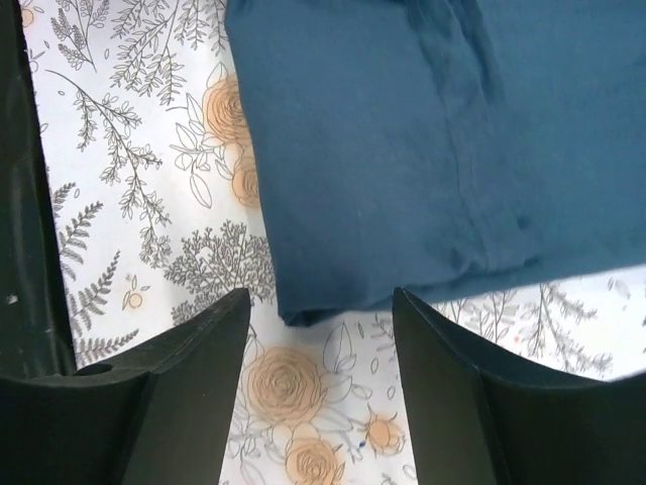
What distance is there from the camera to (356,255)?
0.18 meters

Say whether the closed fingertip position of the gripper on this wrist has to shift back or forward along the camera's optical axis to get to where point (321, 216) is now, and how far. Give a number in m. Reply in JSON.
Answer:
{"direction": "forward", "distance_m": 0.033}

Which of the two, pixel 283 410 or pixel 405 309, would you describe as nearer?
pixel 405 309

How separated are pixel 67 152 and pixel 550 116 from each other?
25.6 cm

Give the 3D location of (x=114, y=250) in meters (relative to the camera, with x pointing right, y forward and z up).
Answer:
(-0.113, 0.213, -0.002)

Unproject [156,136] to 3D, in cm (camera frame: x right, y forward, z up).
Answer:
(-9.0, 21.4, 6.0)

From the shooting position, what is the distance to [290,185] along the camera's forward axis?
0.18 meters

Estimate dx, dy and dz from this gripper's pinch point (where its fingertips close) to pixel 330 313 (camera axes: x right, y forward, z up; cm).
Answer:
(0.5, 5.0, -1.4)

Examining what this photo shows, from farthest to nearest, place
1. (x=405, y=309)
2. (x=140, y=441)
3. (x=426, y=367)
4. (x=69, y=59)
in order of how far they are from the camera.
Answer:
1. (x=69, y=59)
2. (x=405, y=309)
3. (x=426, y=367)
4. (x=140, y=441)

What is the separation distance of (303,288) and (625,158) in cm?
16.7

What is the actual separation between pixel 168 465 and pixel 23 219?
207 millimetres

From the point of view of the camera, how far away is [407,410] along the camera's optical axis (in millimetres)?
125

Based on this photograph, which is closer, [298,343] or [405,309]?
[405,309]

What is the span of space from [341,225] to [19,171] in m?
0.19

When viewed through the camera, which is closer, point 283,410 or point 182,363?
point 182,363

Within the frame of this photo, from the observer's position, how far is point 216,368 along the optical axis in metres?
0.11

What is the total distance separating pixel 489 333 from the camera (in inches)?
7.69

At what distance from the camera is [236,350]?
0.427ft

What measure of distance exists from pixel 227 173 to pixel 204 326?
0.408ft

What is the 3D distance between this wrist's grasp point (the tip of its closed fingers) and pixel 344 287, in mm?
34

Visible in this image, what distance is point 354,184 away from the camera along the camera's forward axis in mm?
183

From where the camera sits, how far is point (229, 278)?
207 mm

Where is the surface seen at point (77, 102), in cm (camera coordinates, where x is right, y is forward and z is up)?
(-13.8, 21.9, 8.1)

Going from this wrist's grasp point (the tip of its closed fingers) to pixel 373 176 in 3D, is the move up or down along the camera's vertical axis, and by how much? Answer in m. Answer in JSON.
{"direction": "up", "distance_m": 0.052}

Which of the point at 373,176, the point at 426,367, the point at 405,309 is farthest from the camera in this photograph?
the point at 373,176

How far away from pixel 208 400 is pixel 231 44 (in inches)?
6.67

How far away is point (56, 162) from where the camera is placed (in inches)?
8.58
